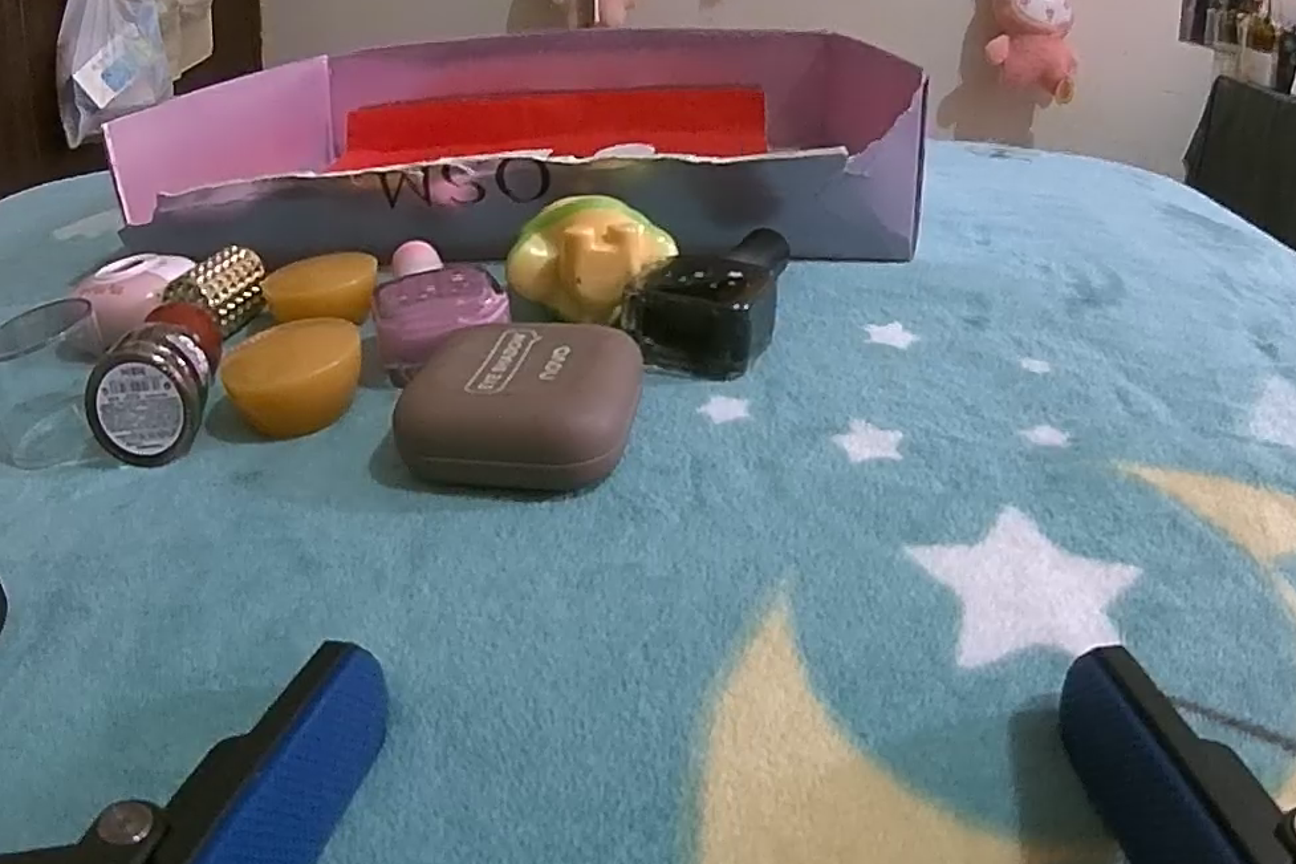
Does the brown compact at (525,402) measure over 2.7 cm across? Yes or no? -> yes
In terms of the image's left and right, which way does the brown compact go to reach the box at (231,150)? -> left
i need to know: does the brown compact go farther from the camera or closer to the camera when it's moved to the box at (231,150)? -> farther
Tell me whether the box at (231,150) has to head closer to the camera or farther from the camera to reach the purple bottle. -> closer
